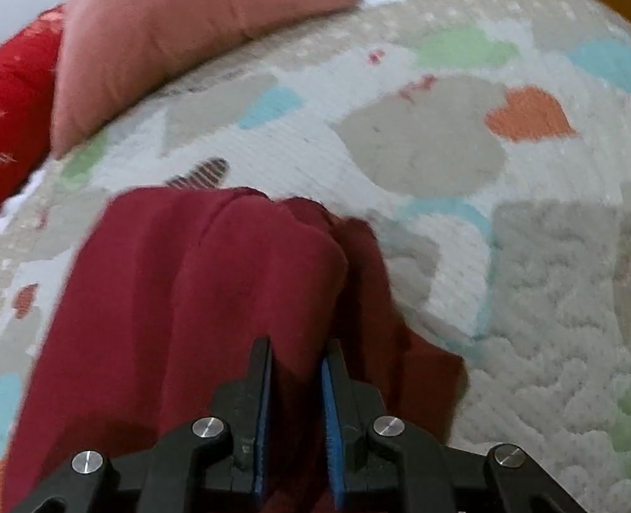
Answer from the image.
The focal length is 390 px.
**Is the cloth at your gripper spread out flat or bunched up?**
Bunched up, with loose folds.

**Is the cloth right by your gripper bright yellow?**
No, it's dark red.

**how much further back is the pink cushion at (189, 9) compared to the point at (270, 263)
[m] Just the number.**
0.227

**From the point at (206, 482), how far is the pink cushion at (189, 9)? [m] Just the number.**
0.452

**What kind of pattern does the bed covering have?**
It has irregular patches and blobs of grey, blue, green and orange on a pale background.

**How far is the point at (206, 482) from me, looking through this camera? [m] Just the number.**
0.066

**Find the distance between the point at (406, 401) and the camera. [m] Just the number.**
0.150

